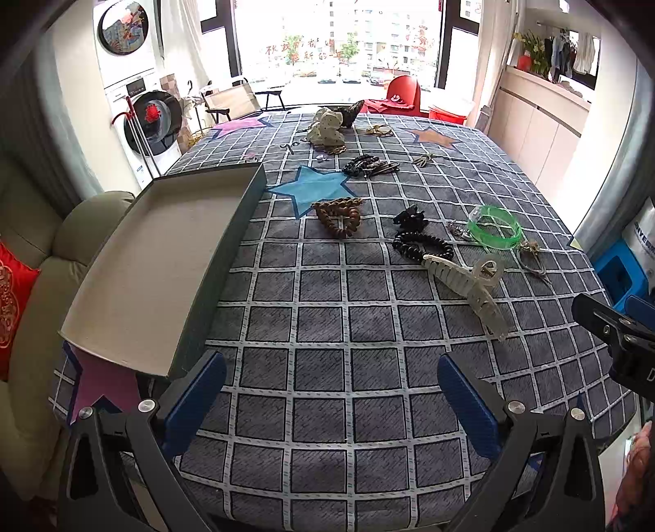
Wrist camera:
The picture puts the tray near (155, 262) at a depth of 252 mm.
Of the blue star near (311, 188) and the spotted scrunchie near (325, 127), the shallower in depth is the blue star.
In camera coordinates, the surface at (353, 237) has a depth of 268 mm.
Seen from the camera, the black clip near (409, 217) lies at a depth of 269 mm.
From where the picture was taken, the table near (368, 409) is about 164 mm away.
